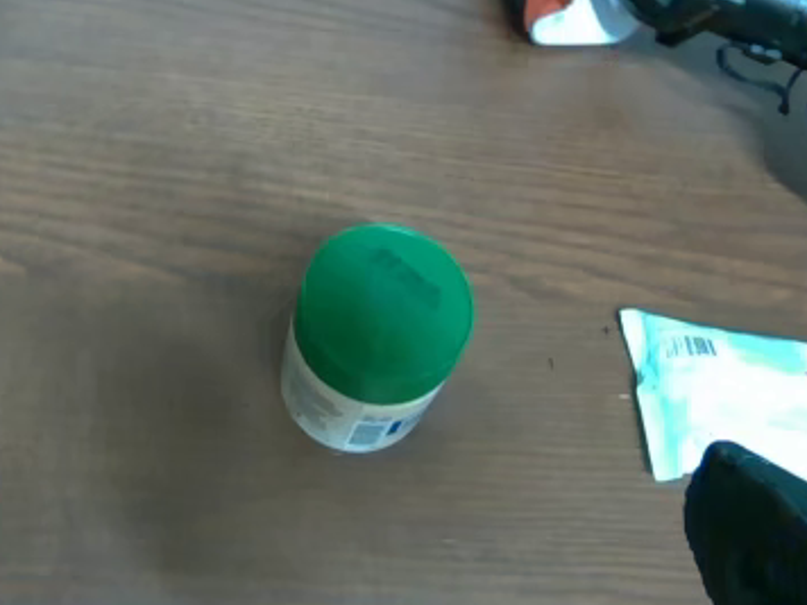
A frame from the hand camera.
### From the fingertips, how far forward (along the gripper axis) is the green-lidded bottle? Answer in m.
0.152 meters

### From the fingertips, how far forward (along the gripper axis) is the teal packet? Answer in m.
0.196 meters

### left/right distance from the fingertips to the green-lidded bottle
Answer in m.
right 0.018 meters

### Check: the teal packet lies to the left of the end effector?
no

